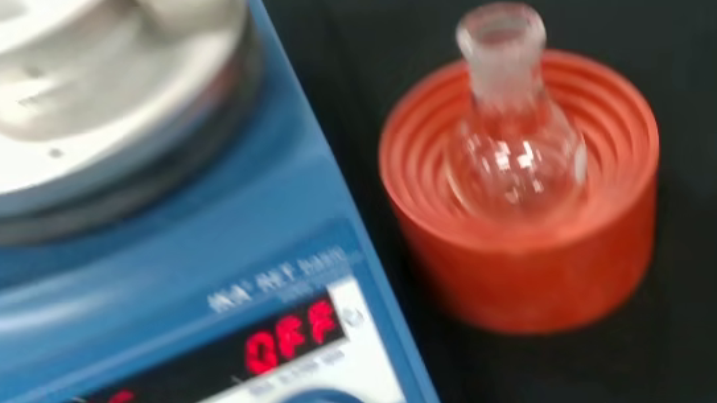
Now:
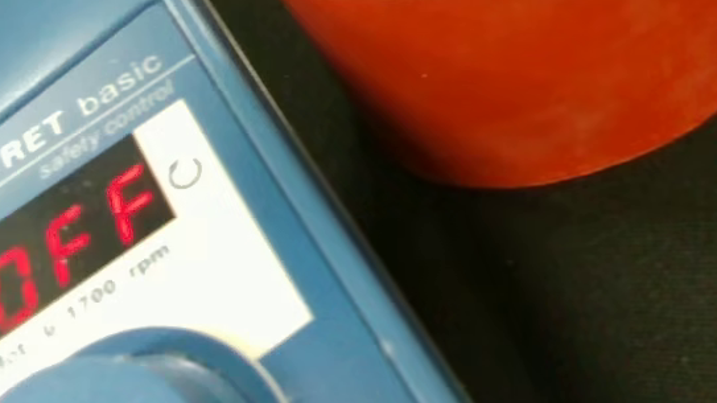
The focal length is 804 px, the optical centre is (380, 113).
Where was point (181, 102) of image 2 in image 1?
[353, 278]
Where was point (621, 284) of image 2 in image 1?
[531, 399]
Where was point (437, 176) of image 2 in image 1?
[448, 312]
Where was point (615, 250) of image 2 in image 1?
[532, 380]
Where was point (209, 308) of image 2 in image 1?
[360, 387]
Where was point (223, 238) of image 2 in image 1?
[369, 356]
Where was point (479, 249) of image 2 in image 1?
[464, 360]
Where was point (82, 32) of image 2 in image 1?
[303, 223]
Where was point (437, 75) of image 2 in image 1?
[467, 278]
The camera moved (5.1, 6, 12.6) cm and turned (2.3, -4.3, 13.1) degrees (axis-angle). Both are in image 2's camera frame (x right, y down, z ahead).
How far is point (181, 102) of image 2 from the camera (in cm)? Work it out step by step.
Match in image 1: (353, 278)
Lens distortion: small
With the camera's turn undone = (353, 278) rotated by (-2.3, 4.3, -13.1) degrees = (455, 307)
Disparity in x = 455 − 181 = 274 px
Pixels from centre = 455 − 380 = 75 px
Depth = (focal length × move right − pixels from centre × move ahead) / disparity = (804 × 5.1 − 75 × 12.6) / 274 = (4100.4 − 945) / 274 = 3155.4 / 274 = 11.5 cm
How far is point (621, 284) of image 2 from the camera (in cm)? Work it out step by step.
Match in image 1: (531, 399)
Lens distortion: small
With the camera's turn undone = (531, 399) rotated by (-2.3, 4.3, -13.1) degrees = (664, 391)
Disparity in y = 391 − 284 = 107 px
Pixels from centre = 391 − 113 = 278 px
Depth = (focal length × move down − pixels from centre × move ahead) / disparity = (804 × 6 − 278 × 12.6) / 107 = (4824 − 3502.8) / 107 = 1321.2 / 107 = 12.3 cm
